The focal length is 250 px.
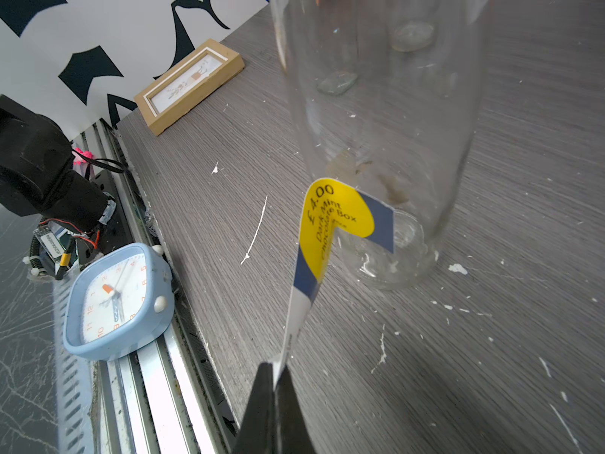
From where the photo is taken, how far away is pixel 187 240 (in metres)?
0.273

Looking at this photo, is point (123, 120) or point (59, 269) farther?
point (123, 120)

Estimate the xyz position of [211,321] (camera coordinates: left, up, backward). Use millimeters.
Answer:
(83, -79, -220)

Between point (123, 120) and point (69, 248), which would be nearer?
point (69, 248)

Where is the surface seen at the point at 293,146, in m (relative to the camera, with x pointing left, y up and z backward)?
(0.012, 0.089, -0.302)

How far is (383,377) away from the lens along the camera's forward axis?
0.172 m

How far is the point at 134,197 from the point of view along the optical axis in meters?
0.343

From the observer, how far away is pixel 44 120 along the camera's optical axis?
24.5 cm

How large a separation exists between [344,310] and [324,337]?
2.4 centimetres

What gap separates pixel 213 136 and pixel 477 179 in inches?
12.47

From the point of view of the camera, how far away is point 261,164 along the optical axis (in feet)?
0.990

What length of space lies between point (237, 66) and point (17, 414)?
49.9cm

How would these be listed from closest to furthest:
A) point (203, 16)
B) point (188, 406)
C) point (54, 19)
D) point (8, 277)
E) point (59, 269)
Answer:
point (188, 406), point (59, 269), point (8, 277), point (54, 19), point (203, 16)

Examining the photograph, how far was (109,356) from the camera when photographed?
0.205 metres

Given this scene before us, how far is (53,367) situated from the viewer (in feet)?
0.759

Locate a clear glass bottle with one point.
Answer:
[378, 118]

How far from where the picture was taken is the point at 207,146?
35.1 centimetres

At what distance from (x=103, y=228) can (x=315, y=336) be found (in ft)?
1.000
